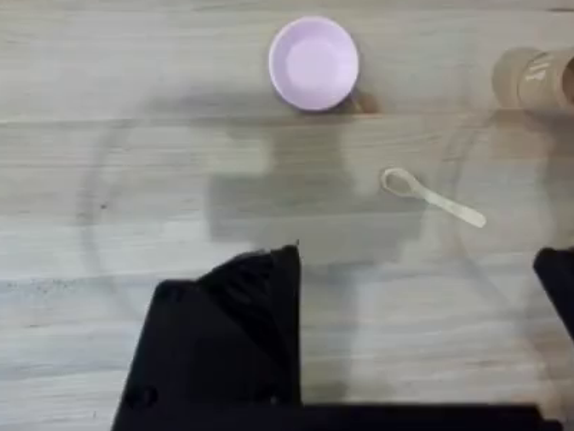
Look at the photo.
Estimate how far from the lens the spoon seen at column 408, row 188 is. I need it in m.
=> About 0.487 metres.
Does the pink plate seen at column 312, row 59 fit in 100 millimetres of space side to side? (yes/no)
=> yes
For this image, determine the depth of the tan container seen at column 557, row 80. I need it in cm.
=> 42.9 centimetres from the camera.
